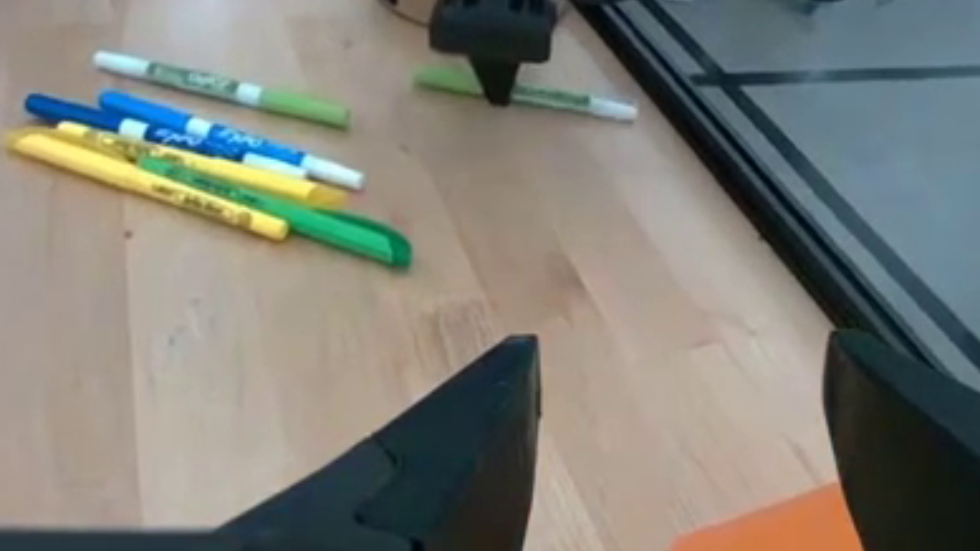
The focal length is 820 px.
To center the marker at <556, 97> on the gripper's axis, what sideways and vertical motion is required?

left: 36 millimetres, then down: 47 millimetres

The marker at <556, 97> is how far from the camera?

492 millimetres

